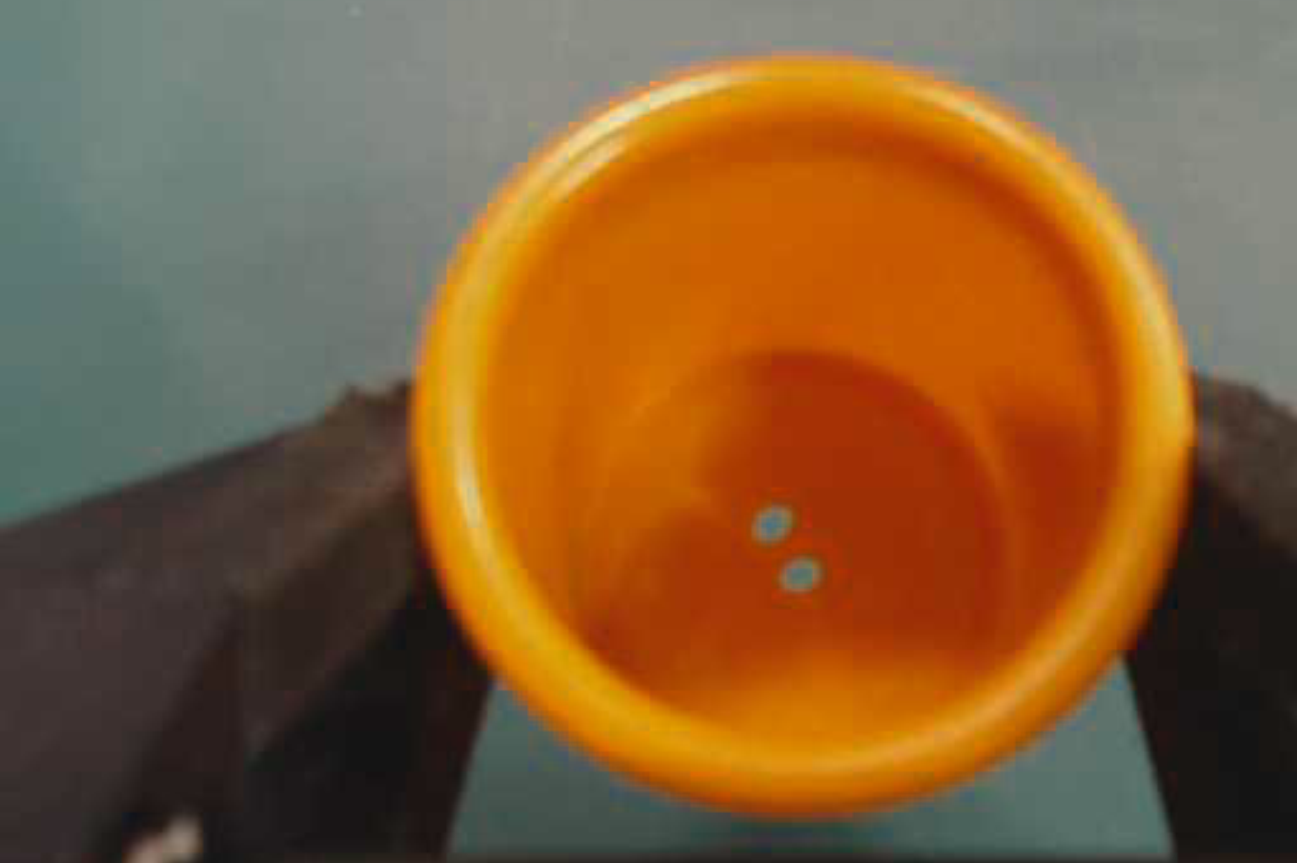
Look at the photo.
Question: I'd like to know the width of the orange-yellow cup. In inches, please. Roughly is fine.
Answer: 2 in.

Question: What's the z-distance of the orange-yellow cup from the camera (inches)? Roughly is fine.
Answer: 6 in.

